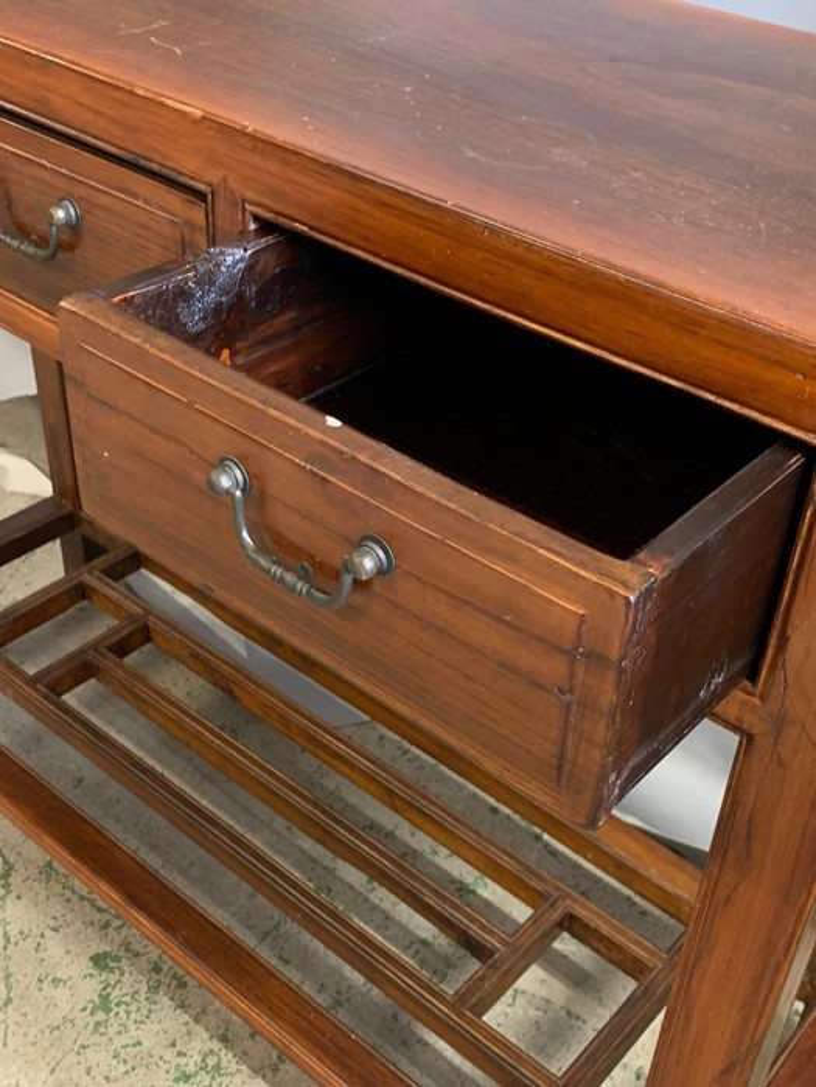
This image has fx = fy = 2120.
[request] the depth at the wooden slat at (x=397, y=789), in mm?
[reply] 1619 millimetres.
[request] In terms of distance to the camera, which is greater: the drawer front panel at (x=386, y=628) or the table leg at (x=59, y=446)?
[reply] The table leg.
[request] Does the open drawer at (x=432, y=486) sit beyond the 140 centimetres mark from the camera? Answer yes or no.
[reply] No.
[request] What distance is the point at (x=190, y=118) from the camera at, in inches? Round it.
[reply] 48 inches.
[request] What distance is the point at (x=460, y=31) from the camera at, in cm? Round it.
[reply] 133 centimetres.
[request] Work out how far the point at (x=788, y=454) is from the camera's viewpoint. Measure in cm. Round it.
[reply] 105 centimetres.
